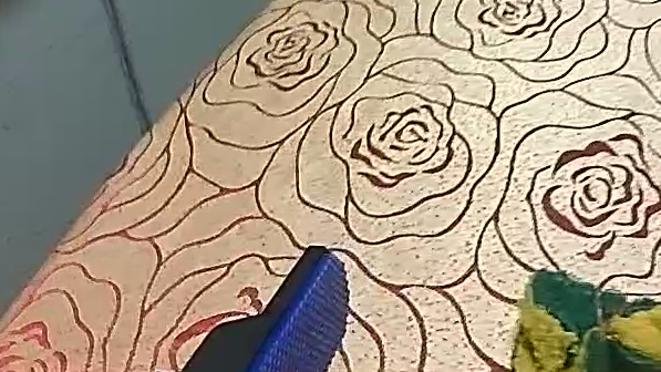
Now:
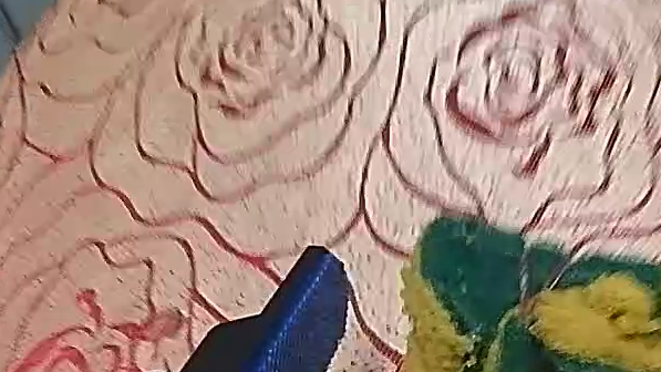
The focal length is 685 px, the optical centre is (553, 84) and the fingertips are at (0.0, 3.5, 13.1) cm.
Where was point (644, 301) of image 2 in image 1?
out of view
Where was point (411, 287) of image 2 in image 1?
[526, 311]
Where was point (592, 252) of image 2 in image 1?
[645, 301]
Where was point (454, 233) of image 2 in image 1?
[554, 279]
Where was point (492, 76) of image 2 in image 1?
[577, 188]
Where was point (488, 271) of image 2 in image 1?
[576, 305]
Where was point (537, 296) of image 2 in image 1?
[611, 319]
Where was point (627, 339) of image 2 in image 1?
out of view
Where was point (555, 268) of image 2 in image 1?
[620, 307]
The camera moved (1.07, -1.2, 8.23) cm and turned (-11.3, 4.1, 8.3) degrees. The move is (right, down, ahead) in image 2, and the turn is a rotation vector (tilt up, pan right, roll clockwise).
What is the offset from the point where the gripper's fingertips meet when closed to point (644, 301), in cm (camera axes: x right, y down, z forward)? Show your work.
Same point in image 1: out of view, so can't triangulate
Estimated depth ~ 13.7 cm
Right of the camera ~ 1.9 cm
Down from the camera ~ 4.5 cm
Offset = (right, down, depth) - fingertips = (1.9, 4.5, 13.7) - (0.0, 3.5, 13.1) = (1.9, 1.0, 0.6) cm
Would closing now pinch that exact spot? maybe
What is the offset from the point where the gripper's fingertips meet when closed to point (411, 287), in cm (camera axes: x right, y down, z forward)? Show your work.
Same point in image 1: (526, 311)
Lens distortion: small
Without the rotation = (526, 311) rotated by (11.3, -4.1, -8.3) degrees = (501, 174)
Shift in y = 174 - 287 = -113 px
Pixels from centre = 174 - 84 = 90 px
Depth = (focal length * move down - pixels from centre * move ahead) / shift = (685 * (-1.2) - 90 * 8.23) / (-113) = (-822 - 740.7) / (-113) = -1562.7 / (-113) = 13.8 cm
Right of the camera ~ -3.0 cm
Down from the camera ~ 4.3 cm
Offset = (right, down, depth) - fingertips = (-3.0, 4.3, 13.8) - (0.0, 3.5, 13.1) = (-3.0, 0.8, 0.7) cm
Would closing now pinch that exact spot? maybe
